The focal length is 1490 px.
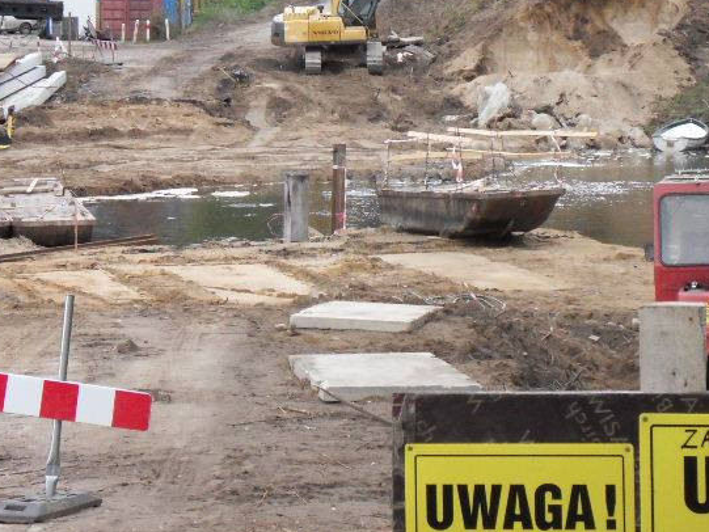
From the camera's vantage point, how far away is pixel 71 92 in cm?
4572

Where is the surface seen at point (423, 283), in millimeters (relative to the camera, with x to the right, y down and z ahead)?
(912, 230, 19720)

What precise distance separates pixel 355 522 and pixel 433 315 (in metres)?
7.46

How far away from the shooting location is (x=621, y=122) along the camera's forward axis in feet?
149

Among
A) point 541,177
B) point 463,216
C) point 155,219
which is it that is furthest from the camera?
point 541,177

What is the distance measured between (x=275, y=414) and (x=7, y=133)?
31.9 metres

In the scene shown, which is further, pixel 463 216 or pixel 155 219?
pixel 155 219

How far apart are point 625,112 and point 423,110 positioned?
6.19 m

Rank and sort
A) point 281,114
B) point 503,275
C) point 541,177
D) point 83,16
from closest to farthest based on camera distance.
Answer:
point 503,275
point 541,177
point 281,114
point 83,16

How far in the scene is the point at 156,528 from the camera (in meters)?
7.95

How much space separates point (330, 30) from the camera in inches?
1867

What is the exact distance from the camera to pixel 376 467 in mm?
9322

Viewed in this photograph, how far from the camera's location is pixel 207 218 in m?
31.5

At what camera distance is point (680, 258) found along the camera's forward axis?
14.1 metres

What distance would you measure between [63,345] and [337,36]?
39.8m

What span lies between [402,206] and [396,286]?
828cm

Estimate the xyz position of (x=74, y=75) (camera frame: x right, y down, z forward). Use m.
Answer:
(-8.95, -6.08, 47.27)

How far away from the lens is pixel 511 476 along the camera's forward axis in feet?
13.2

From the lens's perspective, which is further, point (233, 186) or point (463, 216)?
point (233, 186)

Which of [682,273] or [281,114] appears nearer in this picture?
[682,273]

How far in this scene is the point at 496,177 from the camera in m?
35.5

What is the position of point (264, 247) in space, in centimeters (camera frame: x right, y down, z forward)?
(-148, -31, 2449)

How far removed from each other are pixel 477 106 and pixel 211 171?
433 inches
